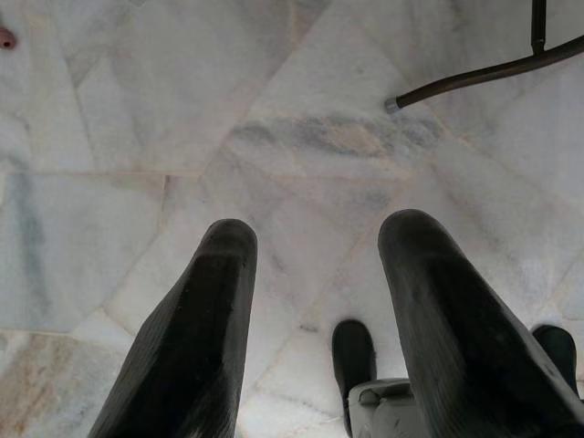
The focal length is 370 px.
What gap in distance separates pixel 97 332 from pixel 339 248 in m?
0.478

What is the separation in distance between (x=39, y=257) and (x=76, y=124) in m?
0.276

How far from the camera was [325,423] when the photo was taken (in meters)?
0.631

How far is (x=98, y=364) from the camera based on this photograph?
0.684 meters

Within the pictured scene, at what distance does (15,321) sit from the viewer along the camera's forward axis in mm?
711

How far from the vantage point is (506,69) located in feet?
1.798

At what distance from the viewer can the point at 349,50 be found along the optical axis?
27.81 inches

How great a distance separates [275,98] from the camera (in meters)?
0.710

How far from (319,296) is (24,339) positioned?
1.872ft

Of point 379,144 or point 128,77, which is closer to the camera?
point 379,144

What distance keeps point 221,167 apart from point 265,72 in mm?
205

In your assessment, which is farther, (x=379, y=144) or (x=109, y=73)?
(x=109, y=73)

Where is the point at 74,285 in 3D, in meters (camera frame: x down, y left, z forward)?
(0.123, 0.424, 0.707)

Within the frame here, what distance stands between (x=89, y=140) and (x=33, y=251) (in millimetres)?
245

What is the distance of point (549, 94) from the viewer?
2.194 feet

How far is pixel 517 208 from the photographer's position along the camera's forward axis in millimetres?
653

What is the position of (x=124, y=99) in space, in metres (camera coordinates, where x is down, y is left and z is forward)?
(-0.247, 0.347, 0.748)

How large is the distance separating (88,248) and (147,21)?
0.489 meters

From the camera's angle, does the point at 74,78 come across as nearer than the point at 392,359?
No

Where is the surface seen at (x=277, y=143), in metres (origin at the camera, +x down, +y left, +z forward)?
(-0.144, 0.034, 0.698)

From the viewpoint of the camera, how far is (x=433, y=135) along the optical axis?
0.675 metres
